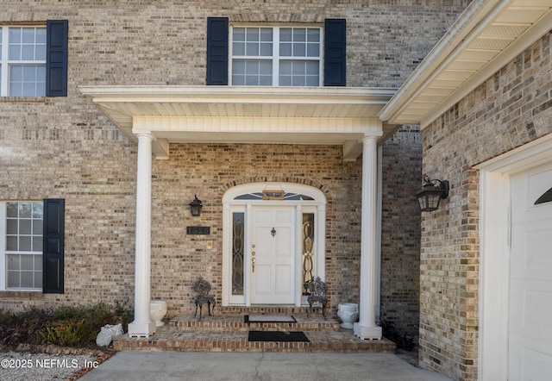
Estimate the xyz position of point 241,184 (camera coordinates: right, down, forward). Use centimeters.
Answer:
(-66, -12, 804)

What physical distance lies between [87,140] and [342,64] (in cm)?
507

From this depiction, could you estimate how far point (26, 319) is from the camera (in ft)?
23.9

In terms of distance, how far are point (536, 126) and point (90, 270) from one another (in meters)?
7.49

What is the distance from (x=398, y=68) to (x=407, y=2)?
1320 millimetres

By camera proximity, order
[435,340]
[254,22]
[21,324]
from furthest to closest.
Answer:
[254,22]
[21,324]
[435,340]

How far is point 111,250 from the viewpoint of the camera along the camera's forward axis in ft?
26.2

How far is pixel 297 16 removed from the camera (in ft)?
26.9

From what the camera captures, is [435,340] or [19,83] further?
[19,83]

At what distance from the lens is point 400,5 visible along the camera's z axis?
8273 mm

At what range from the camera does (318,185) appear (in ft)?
26.5

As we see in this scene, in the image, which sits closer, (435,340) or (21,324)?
(435,340)

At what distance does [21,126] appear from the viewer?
808cm

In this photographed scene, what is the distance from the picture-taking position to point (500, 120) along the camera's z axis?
388 cm

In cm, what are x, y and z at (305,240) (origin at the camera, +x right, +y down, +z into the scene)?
(57, 97, 816)

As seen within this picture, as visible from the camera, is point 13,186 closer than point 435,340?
No

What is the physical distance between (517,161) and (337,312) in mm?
4638

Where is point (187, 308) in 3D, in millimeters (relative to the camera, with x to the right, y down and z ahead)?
(-1641, 2186, 7902)

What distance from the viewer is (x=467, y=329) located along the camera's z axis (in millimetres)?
4312

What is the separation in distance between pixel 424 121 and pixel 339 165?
2.61 meters

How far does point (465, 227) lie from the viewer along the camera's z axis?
4426 mm

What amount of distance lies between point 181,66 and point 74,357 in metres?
5.29

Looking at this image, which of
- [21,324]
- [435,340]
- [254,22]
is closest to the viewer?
[435,340]
